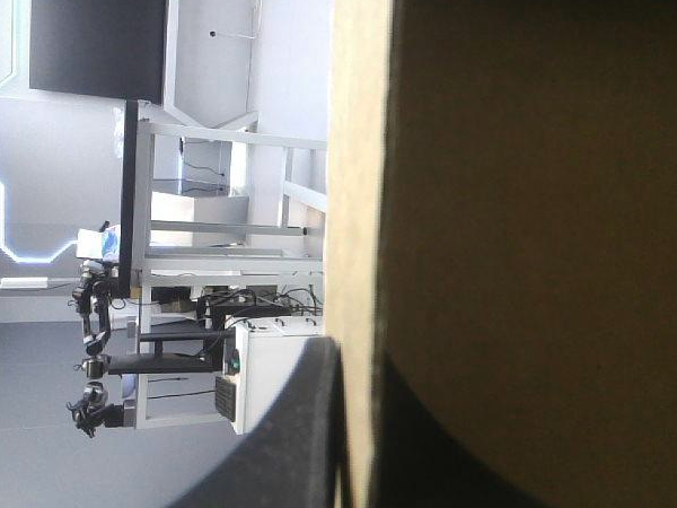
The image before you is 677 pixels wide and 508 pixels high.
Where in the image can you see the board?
(525, 211)

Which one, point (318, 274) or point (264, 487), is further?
point (318, 274)

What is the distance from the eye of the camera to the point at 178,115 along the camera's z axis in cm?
371.1

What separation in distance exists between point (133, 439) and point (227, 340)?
3.850 ft

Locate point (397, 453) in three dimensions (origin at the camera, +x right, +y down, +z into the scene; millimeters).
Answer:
(8, 26, 75)

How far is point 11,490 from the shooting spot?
2.701 metres

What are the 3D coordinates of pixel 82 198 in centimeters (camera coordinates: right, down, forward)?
(-172.8, -38.1, 379.5)

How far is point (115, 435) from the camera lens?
10.281 ft

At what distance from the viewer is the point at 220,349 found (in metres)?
2.496

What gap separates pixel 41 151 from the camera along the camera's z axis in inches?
145.21

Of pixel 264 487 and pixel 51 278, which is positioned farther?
pixel 51 278

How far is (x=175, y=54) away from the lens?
12.149 ft

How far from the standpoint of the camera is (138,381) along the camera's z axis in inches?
101.61

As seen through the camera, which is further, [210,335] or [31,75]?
[31,75]

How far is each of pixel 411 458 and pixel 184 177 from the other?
4.304 metres

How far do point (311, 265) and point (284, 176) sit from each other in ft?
2.702

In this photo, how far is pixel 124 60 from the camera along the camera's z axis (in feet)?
11.950

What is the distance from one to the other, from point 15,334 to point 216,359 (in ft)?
7.222
